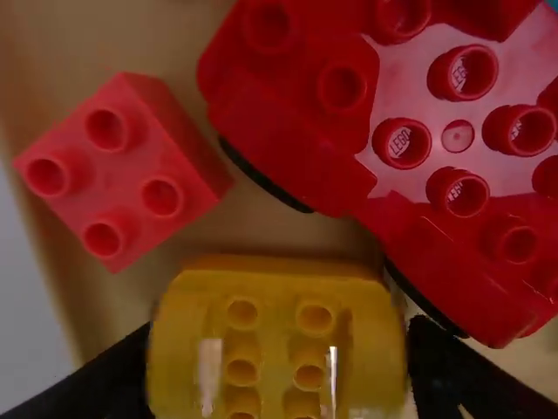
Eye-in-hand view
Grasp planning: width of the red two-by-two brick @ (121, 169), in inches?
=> Approximately 1.4 inches
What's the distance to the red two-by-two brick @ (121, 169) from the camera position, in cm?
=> Approximately 7.1 centimeters
